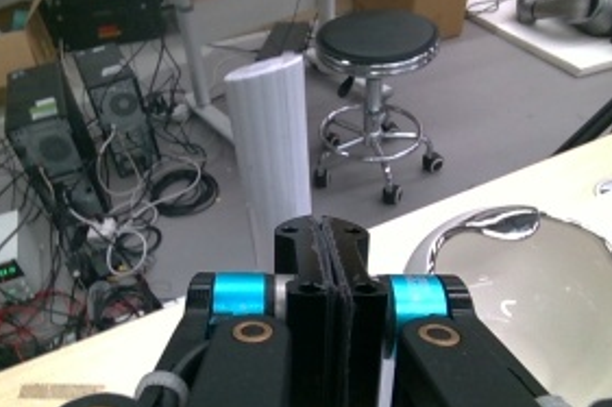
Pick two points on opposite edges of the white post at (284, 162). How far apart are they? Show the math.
Physical span ≈ 1.9 cm
Opposite edges: (241, 168), (308, 159)
Span in the image = √((308 - 241)² + (168 - 159)²) = 68 px
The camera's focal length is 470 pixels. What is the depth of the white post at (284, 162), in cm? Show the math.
Depth = focal length · physical span / span in the image = 470 · 1.9 / 68 = 13.1 cm
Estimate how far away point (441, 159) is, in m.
1.53
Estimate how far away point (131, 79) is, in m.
1.45
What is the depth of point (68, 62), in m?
2.27
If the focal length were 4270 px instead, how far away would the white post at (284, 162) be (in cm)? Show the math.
Depth = focal length · physical span / span in the image = 4270 · 1.9 / 68 = 119.3 cm
